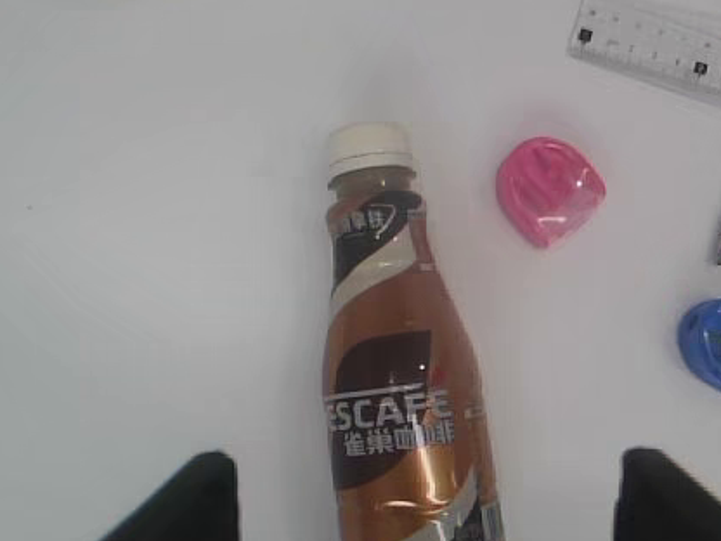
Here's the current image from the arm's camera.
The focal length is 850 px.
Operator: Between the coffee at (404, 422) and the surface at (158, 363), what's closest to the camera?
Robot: The coffee at (404, 422).
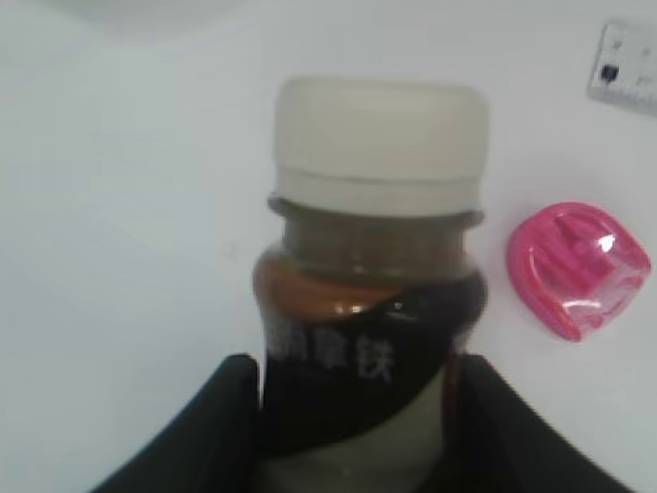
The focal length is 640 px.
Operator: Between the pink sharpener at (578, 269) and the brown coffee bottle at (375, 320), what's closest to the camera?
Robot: The brown coffee bottle.
